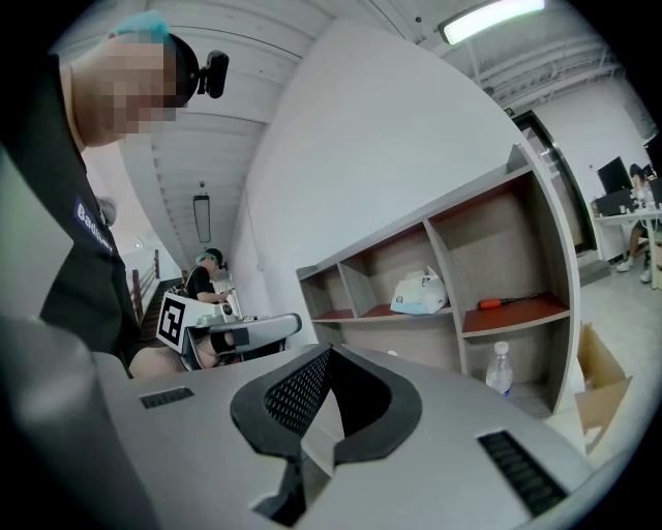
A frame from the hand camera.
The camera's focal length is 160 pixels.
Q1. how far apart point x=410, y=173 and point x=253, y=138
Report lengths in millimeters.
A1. Around 1715 mm.

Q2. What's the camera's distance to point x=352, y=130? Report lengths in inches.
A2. Point x=352, y=130 sits about 21.0 in away.

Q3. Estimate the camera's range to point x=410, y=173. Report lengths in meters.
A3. Roughly 0.417 m from the viewpoint.

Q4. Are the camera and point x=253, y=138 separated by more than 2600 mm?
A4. No

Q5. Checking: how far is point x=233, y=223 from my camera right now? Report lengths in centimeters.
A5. I'd say 243.3 cm.

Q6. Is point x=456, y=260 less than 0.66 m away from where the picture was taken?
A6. Yes

